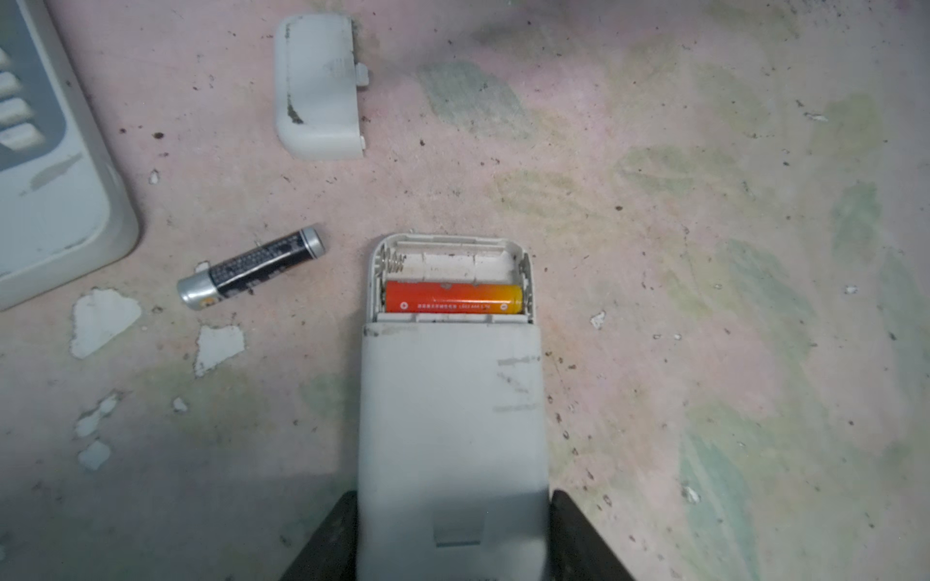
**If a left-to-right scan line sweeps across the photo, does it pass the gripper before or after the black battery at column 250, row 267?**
After

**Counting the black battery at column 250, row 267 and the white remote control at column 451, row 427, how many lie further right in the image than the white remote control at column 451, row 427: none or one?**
None

